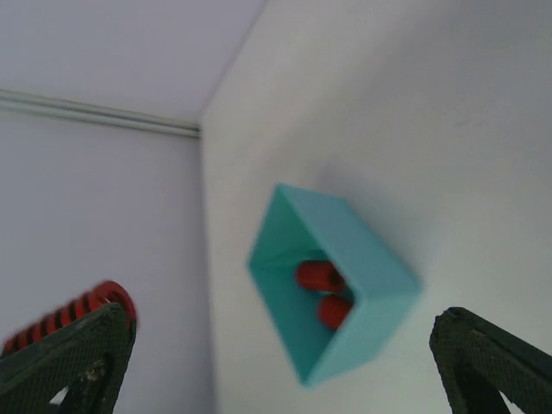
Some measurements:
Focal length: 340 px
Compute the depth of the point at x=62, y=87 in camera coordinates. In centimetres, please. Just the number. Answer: 63.2
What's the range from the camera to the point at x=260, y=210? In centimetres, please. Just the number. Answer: 50.4
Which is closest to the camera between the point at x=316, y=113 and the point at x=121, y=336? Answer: point at x=121, y=336
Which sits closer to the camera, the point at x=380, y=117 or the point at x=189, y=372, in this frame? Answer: point at x=380, y=117
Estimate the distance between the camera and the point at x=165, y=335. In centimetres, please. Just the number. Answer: 62.9
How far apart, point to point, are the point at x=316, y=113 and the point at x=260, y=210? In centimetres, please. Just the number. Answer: 17.3
